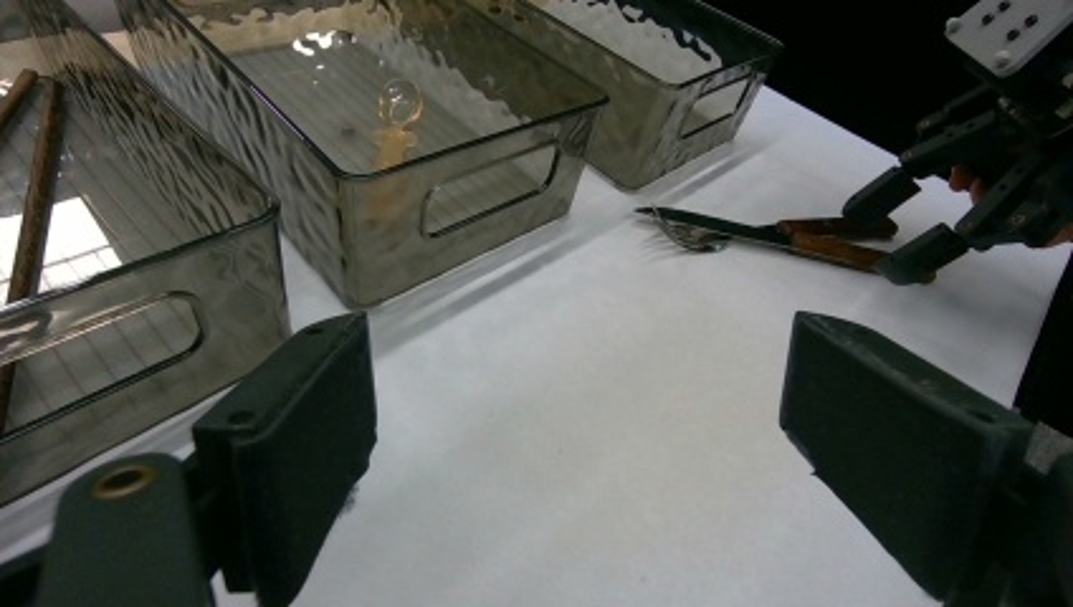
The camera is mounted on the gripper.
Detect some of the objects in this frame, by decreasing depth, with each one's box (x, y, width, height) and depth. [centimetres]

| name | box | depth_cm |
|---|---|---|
| clear gray plastic bin | [468, 0, 314, 190] | 45.7 |
| metal fork | [650, 212, 81, 41] | 34.0 |
| clear gray plastic bin | [119, 0, 488, 309] | 32.6 |
| brown wooden chopstick | [0, 78, 63, 354] | 22.1 |
| clear gray plastic bin | [0, 0, 291, 503] | 16.2 |

